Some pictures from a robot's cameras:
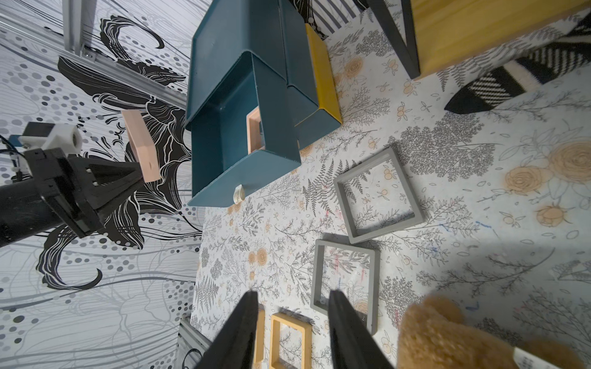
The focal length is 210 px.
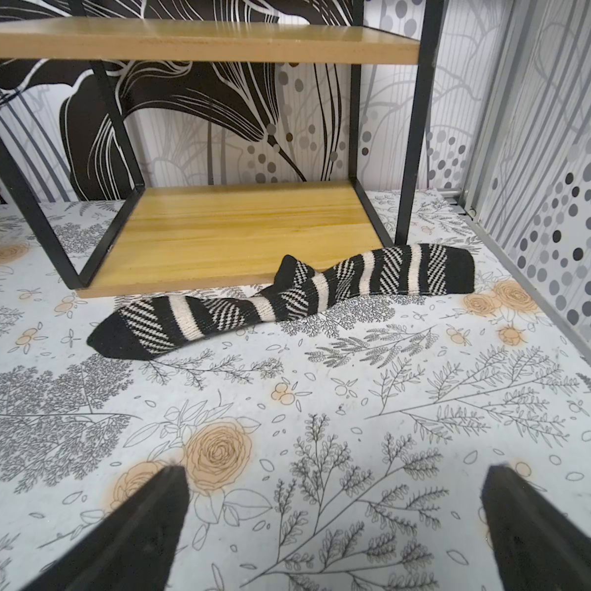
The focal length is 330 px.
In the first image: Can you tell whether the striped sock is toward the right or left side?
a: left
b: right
b: right
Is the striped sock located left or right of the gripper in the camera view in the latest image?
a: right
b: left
b: left
